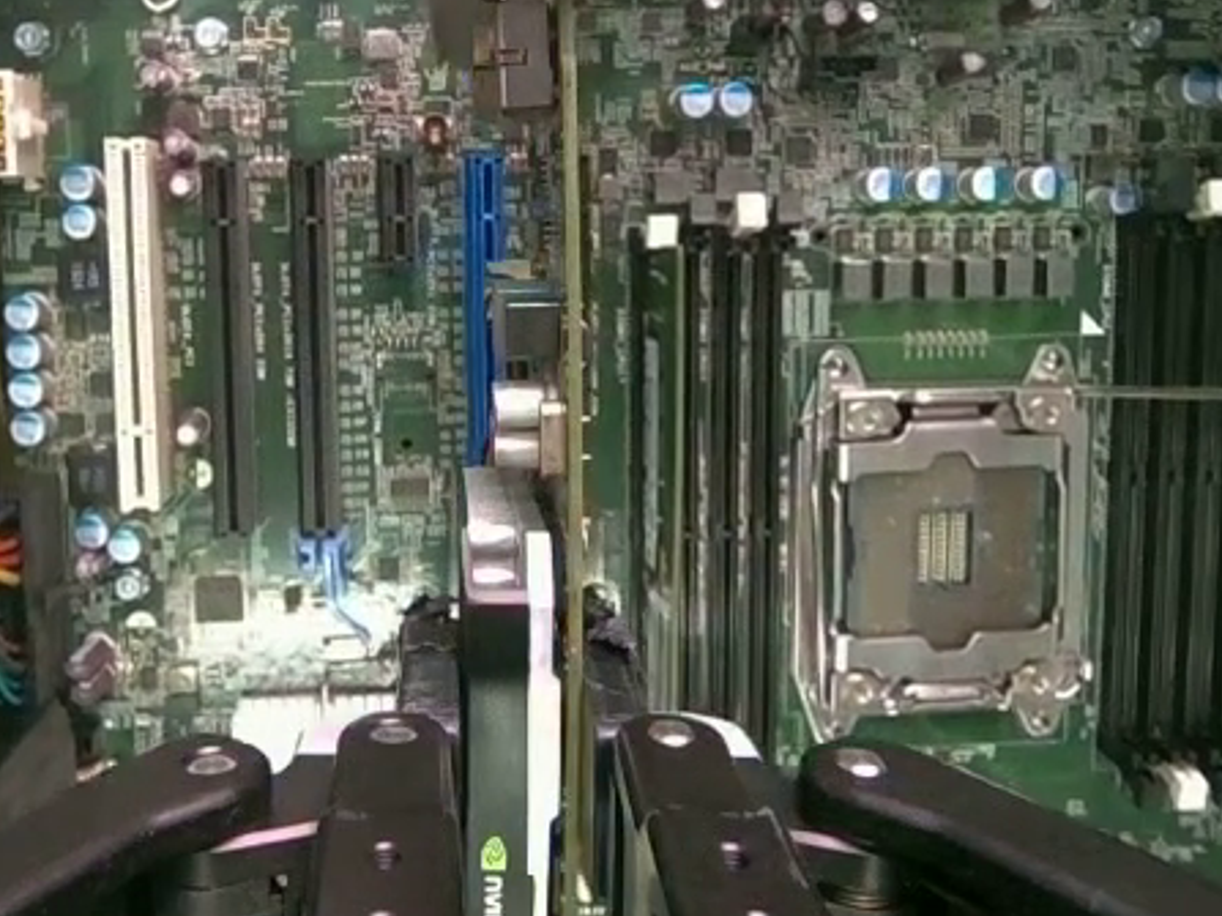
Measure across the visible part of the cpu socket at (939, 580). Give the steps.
Actual span ≈ 8.2 cm
Edge pixels: (937, 388), (941, 708)
Apparent span = √((941 - 937)² + (708 - 388)²) = 320 px
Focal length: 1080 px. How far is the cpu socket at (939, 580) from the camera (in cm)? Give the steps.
Depth = focal length × actual span / apparent span = 1080 × 8.2 / 320 = 27.7 cm
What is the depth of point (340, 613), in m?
0.27
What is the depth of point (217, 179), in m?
0.25
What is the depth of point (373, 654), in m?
0.27
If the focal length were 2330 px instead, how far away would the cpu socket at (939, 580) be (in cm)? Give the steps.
Depth = focal length × actual span / apparent span = 2330 × 8.2 / 320 = 59.7 cm
